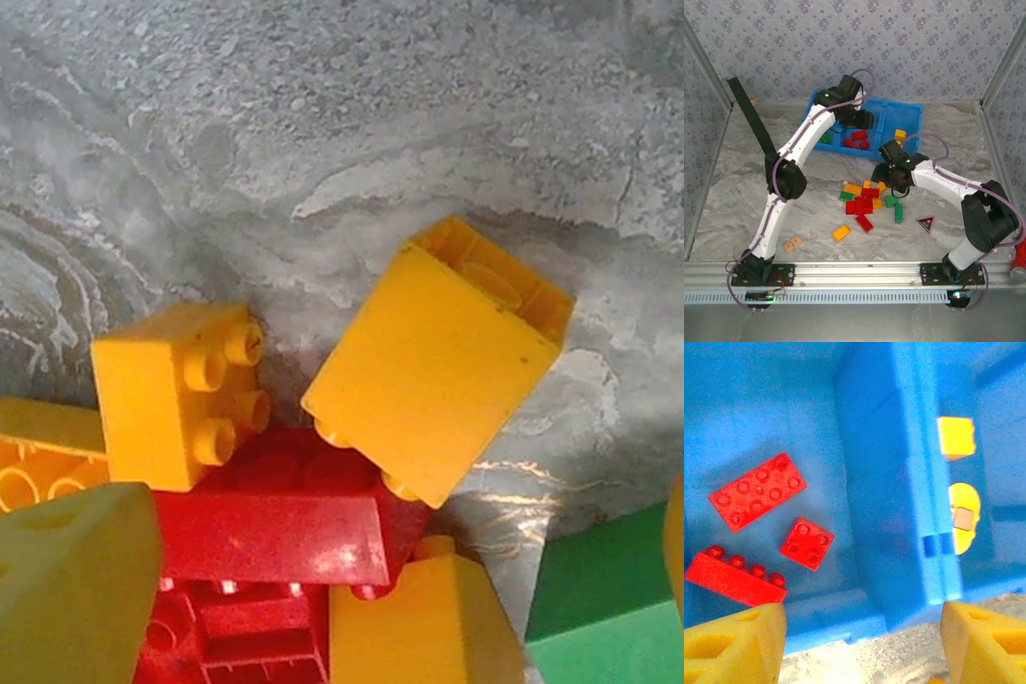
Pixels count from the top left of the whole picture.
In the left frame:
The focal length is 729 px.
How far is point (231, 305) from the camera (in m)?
0.165
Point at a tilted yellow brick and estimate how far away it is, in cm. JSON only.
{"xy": [438, 357], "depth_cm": 12.3}
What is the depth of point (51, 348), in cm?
18.9
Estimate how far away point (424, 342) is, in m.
0.123
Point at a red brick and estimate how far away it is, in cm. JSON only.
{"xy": [274, 519], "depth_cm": 13.9}
